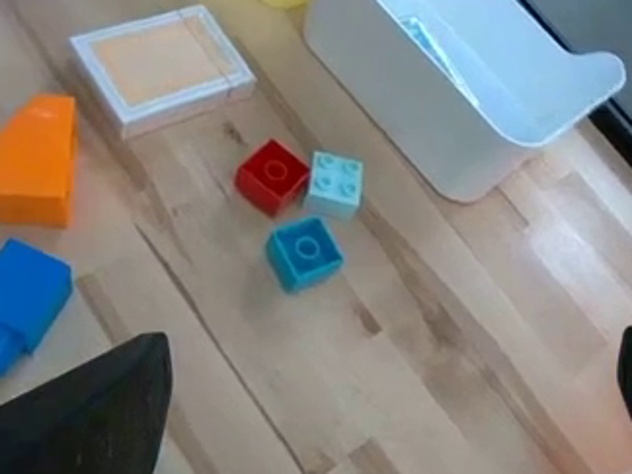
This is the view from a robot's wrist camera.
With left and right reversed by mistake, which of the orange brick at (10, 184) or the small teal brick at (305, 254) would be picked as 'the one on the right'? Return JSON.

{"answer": "the orange brick"}

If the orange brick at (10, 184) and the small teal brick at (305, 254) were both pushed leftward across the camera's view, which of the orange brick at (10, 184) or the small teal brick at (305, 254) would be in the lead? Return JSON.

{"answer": "the orange brick"}

